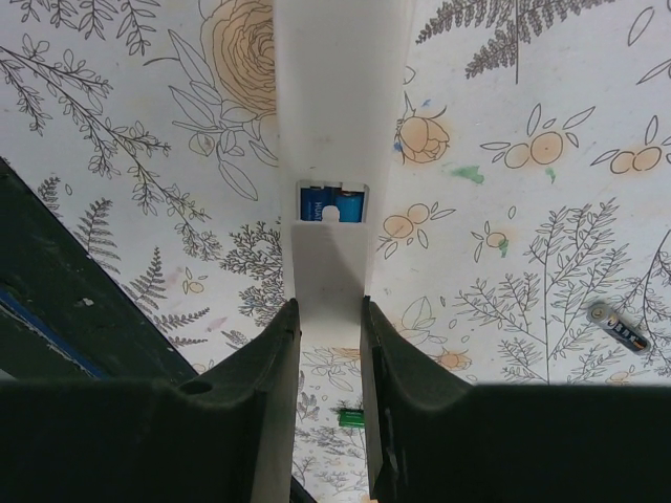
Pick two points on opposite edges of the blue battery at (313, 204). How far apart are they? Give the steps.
True span ~ 1.1 cm
Opposite edges: (301, 204), (332, 204)
Span in pixels = 332 - 301 = 31 px
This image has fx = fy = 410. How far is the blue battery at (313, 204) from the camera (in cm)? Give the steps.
Depth = focal length * true span / span in pixels = 410 * 1.1 / 31 = 14.5 cm
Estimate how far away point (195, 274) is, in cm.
19.4
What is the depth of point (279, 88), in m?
0.112
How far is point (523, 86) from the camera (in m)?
0.130
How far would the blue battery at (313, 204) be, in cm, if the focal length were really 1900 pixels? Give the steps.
Depth = focal length * true span / span in pixels = 1900 * 1.1 / 31 = 67.4 cm
